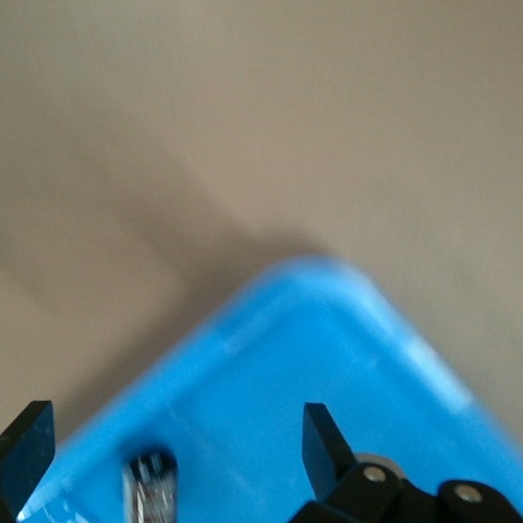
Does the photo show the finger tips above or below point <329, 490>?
Above

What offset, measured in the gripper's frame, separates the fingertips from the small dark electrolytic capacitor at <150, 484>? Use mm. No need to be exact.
Left 18mm; down 56mm; forward 49mm

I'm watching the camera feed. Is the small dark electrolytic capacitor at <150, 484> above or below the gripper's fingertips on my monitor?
Below

